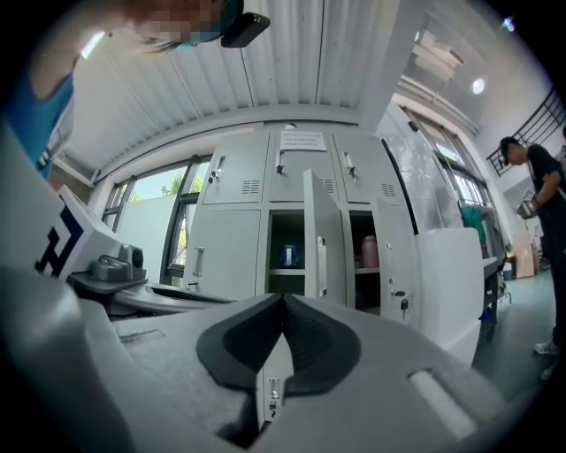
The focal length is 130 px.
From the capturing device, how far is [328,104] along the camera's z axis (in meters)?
1.255

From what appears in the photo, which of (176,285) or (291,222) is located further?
(176,285)

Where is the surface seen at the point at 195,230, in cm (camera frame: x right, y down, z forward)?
(-35.1, 1.6, 47.6)

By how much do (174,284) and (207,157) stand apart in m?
1.706

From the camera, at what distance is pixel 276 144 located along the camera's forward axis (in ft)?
1.924

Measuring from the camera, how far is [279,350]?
0.343 m

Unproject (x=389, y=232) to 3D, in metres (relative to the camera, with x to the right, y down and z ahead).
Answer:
(0.310, 0.017, 0.334)

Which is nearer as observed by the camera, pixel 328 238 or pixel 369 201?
pixel 328 238

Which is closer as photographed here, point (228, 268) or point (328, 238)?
point (328, 238)

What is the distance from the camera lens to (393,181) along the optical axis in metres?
0.498

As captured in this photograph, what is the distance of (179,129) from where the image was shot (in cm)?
132.0

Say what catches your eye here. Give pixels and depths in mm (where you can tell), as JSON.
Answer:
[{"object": "blue cup", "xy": [287, 256], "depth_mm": 485}, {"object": "pink bottle", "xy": [370, 251], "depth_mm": 491}, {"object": "white cabinet", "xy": [451, 274]}]

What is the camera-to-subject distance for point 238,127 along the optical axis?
132.6cm

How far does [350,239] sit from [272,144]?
54.8cm

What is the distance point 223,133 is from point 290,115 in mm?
818

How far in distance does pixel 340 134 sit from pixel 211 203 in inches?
28.50

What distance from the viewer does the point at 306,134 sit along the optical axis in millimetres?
599

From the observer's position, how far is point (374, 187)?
1.607 ft
